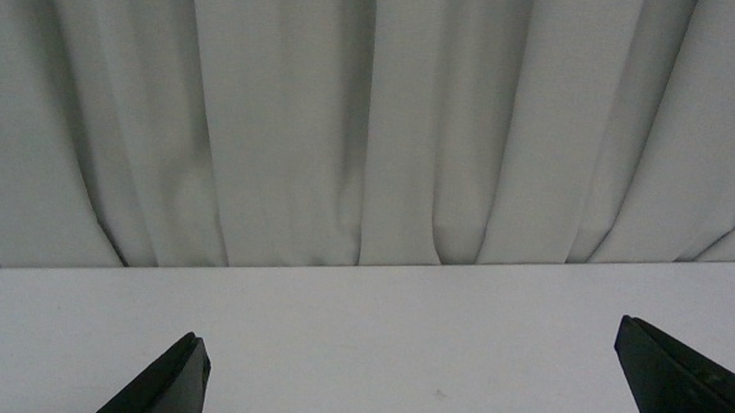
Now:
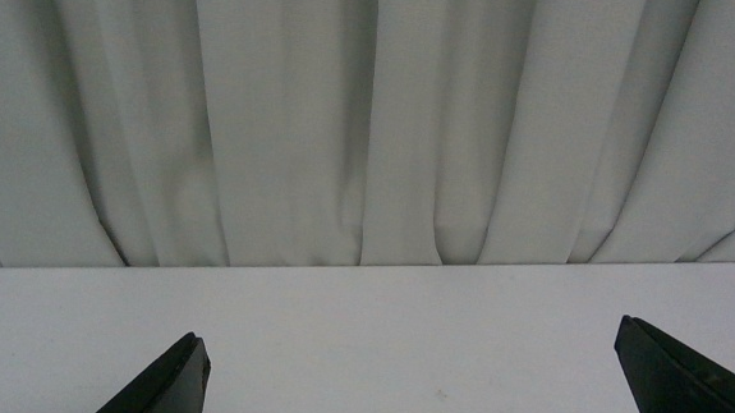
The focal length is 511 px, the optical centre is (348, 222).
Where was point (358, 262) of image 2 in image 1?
[357, 262]
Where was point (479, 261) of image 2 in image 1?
[478, 261]
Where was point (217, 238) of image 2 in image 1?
[216, 238]
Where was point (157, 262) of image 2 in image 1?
[156, 263]
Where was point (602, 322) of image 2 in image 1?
[601, 322]
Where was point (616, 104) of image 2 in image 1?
[614, 103]
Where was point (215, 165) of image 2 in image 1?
[213, 166]
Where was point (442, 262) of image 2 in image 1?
[441, 262]
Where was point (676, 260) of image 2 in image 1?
[675, 259]
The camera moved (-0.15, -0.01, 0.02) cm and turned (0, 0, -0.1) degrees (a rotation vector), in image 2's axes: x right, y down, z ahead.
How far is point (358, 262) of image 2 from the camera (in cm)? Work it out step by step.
Same point in image 1: (357, 262)
Lens distortion: small
With the camera's turn undone = (357, 262) rotated by (0, 0, 0.1) degrees = (357, 262)
Parallax in x = 357 - 358 = -1 px, too small to triangulate
Estimated depth ≈ 58.1 cm
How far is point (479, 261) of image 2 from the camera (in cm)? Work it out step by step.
Same point in image 1: (478, 261)
Lens distortion: small
With the camera's turn undone = (478, 261) rotated by (0, 0, 0.1) degrees = (478, 261)
Parallax in x = 478 - 479 = -1 px, too small to triangulate
Estimated depth ≈ 58.1 cm
